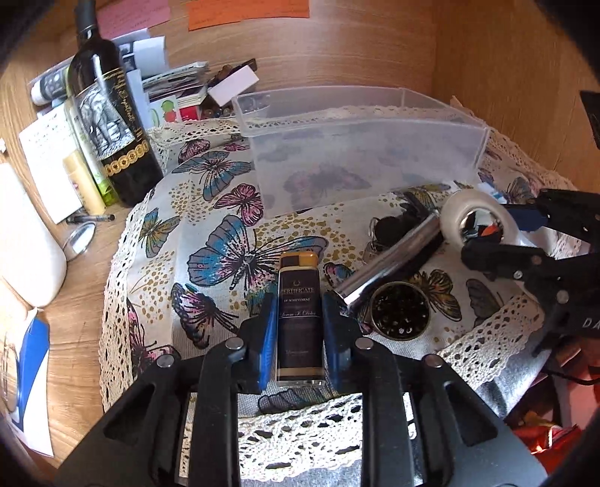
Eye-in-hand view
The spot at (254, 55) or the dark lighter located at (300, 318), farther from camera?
I think the spot at (254, 55).
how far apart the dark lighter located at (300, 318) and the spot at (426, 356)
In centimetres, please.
Around 6.2 centimetres, point to point.
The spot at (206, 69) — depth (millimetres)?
Maybe 231 millimetres.
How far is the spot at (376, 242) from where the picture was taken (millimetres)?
Roughly 157 millimetres from the viewpoint.
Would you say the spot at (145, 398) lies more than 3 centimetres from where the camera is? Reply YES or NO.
YES
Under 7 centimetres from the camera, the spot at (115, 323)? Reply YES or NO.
NO
